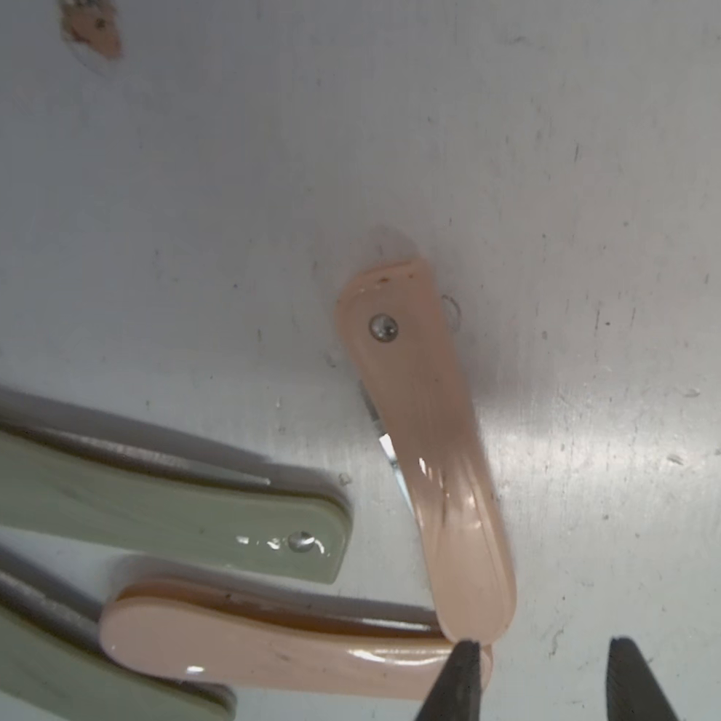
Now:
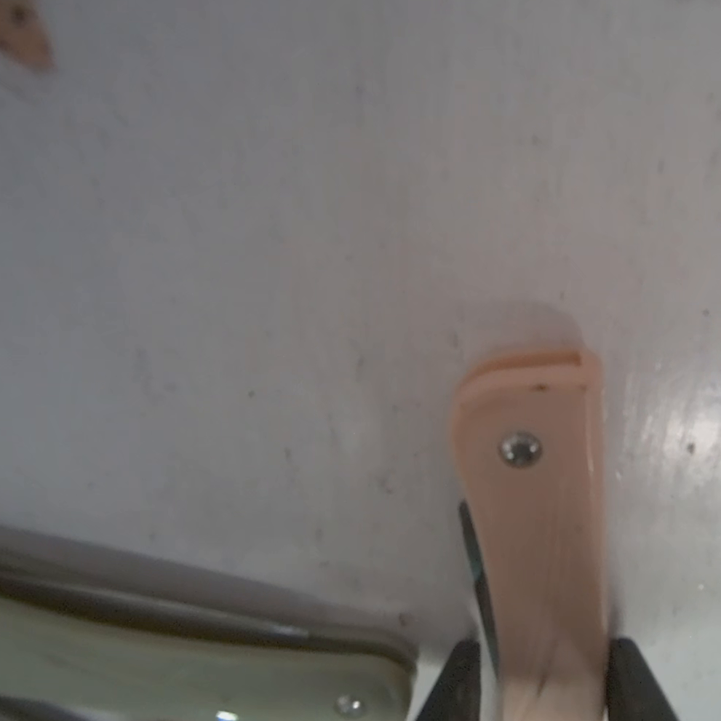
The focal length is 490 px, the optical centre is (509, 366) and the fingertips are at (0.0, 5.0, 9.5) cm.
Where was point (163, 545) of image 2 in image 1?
[156, 411]
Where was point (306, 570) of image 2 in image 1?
[268, 434]
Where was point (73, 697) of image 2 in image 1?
[80, 531]
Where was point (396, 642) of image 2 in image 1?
[336, 496]
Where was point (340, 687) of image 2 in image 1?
[295, 524]
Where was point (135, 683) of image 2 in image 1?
[134, 517]
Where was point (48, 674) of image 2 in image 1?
[63, 506]
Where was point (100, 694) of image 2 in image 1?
[103, 527]
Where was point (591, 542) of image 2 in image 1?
[450, 391]
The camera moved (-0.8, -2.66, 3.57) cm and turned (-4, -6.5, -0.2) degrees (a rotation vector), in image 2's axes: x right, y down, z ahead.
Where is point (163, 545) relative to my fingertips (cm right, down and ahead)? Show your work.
Same point in image 1: (156, 411)
Lens distortion: small
Corrected for the turn = (156, 411) rotated by (4, 6.5, 0.2) degrees = (235, 374)
Parallax in y = 374 - 545 = -171 px
Pixels from centre = 374 - 366 = 8 px
Depth = (focal length * move down - pixels from centre * move ahead) / parallax = (490 * (-2.66) - 8 * 3.57) / (-171) = (-1303.4 - 28.56) / (-171) = -1331.96 / (-171) = 7.8 cm
Right of the camera: about -5.6 cm
Down from the camera: about 2.7 cm
Offset = (right, down, depth) - fingertips = (-5.6, 2.7, 7.8) - (0.0, 5.0, 9.5) = (-5.6, -2.3, -1.7) cm
If I closed now, would that point be between the fingertips? no
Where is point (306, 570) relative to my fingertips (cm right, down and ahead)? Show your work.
Same point in image 1: (268, 434)
Lens distortion: small
Corrected for the turn = (268, 434) rotated by (4, 6.5, 0.2) degrees = (335, 396)
Parallax in y = 396 - 570 = -174 px
Pixels from centre = 396 - 366 = 30 px
Depth = (focal length * move down - pixels from centre * move ahead) / parallax = (490 * (-2.66) - 30 * 3.57) / (-174) = (-1303.4 - 107.1) / (-174) = -1410.5 / (-174) = 8.1 cm
Right of the camera: about -3.4 cm
Down from the camera: about 3.2 cm
Offset = (right, down, depth) - fingertips = (-3.4, 3.2, 8.1) - (0.0, 5.0, 9.5) = (-3.4, -1.8, -1.4) cm
If I closed now, would that point be between the fingertips? no
